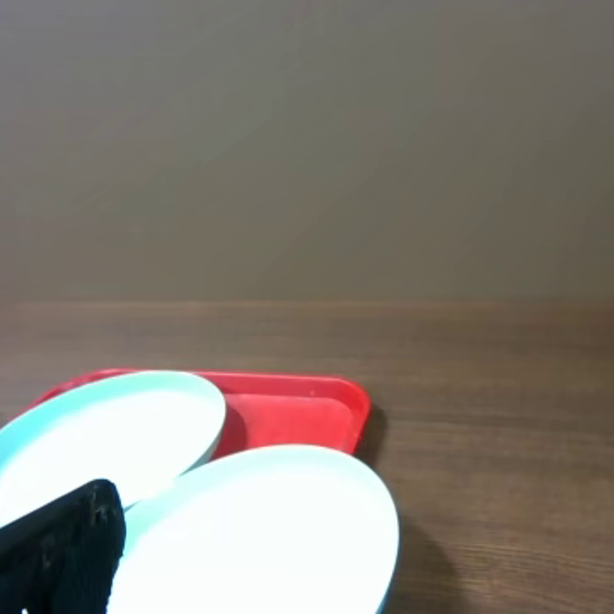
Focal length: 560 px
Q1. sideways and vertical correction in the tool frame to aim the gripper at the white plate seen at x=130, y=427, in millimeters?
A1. left: 212, then down: 205

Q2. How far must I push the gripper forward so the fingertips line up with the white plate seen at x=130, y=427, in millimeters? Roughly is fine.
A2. 293

